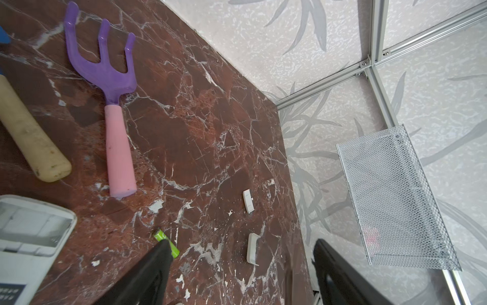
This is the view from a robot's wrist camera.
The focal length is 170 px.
Question: Which way is the lime-green battery, left or right of the gripper jaws?
Answer: left

Question: Tool tip moves 2 inches along its heading. Still short of the lime-green battery afterwards? (Y/N)
Answer: Y

